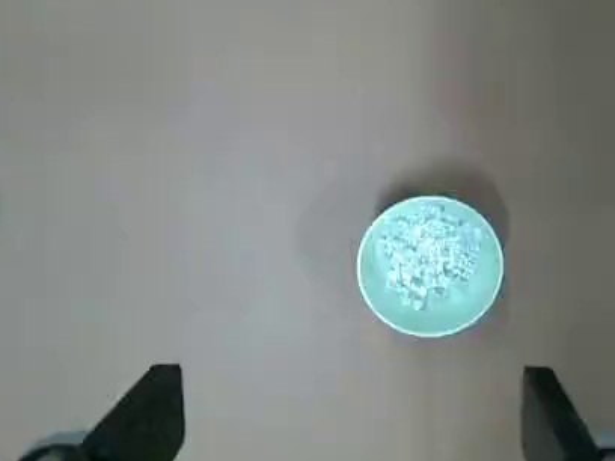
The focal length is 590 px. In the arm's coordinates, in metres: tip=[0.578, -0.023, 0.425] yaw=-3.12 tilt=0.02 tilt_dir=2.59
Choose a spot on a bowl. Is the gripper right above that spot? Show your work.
Bowl: at (431, 267)
Where the gripper would land: (379, 178)
Gap right in the image ≈ 0.050 m
Gap up in the image ≈ -0.085 m
Image right, in the arm's axes = (cos(yaw), sin(yaw)) = (cos(-3.12), sin(-3.12)) = (-1.000, -0.022)
Image up, in the arm's axes = (-sin(yaw), cos(yaw)) = (0.022, -1.000)
Move = gap right * image right + gap up * image up = 0.050 * (-1.000, -0.022) + (-0.085) * (0.022, -1.000) = (-0.052, 0.084) m
Target = tip + move = (0.578, -0.023) + (-0.052, 0.084) = (0.526, 0.061) m
Distance to move = sqrt((-0.052)^2 + 0.084^2) = 0.099 m
Lined up (within 0.02 m)? 0.099 >= 0.02, so no
